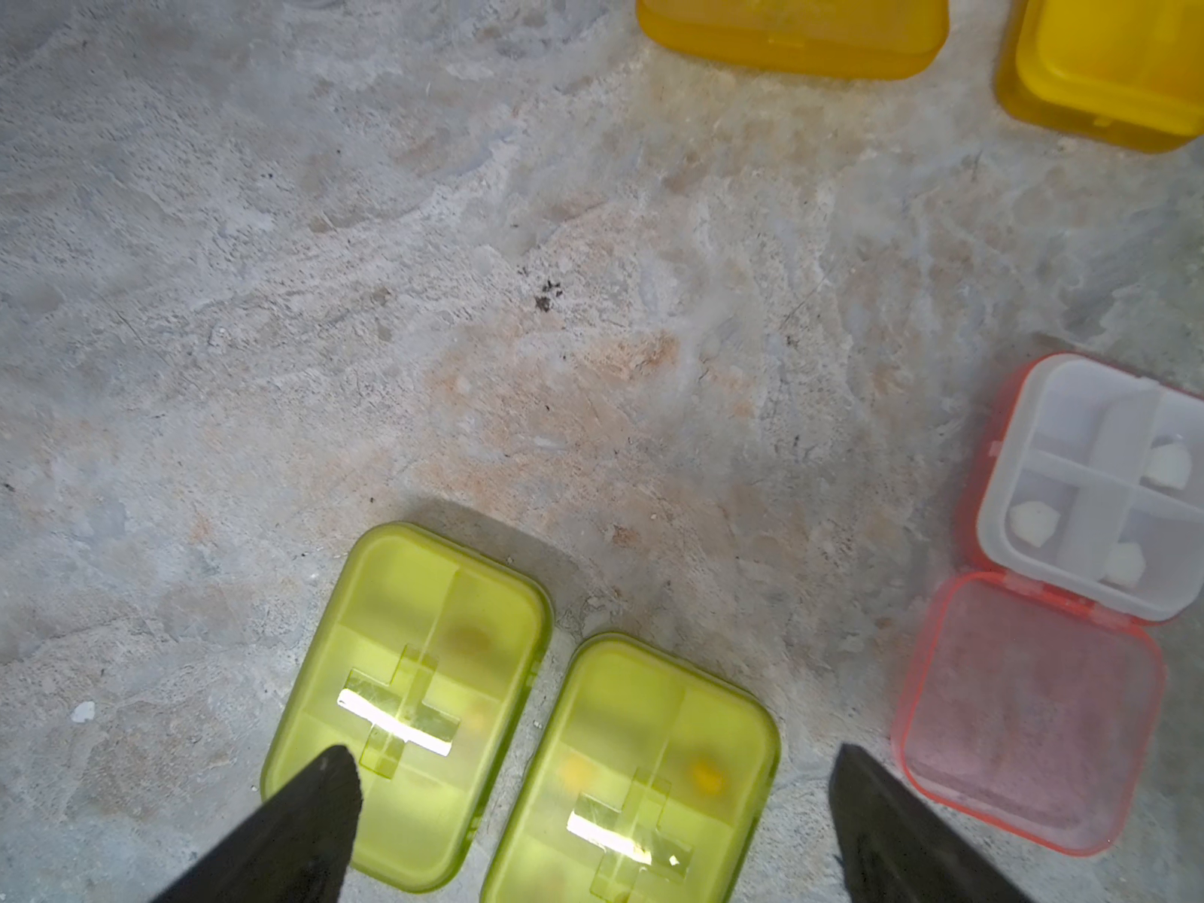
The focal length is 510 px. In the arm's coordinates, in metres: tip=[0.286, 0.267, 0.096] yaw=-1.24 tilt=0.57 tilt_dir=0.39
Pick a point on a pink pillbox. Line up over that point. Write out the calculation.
Pink pillbox: pixel (1112, 485)
Going straight down, the gripper lands at: (596, 672)
Gap right in the image: about 0.162 m
Gap up in the image: about 0.056 m
Image right, in the arm's axes = (cos(yaw), sin(yaw)) = (cos(-1.24), sin(-1.24)) = (0.325, -0.946)
Image up, in the arm's axes = (-sin(yaw), cos(yaw)) = (0.946, 0.325)
Move = gap right * image right + gap up * image up = 0.162 * (0.325, -0.946) + 0.056 * (0.946, 0.325) = (0.106, -0.135) m
New position = tip + move = (0.286, 0.267) + (0.106, -0.135) = (0.392, 0.132) m
Distance to move = sqrt(0.106^2 + (-0.135)^2) = 0.172 m
Lined up to begin with (within 0.02 m)? 0.172 >= 0.02, so no
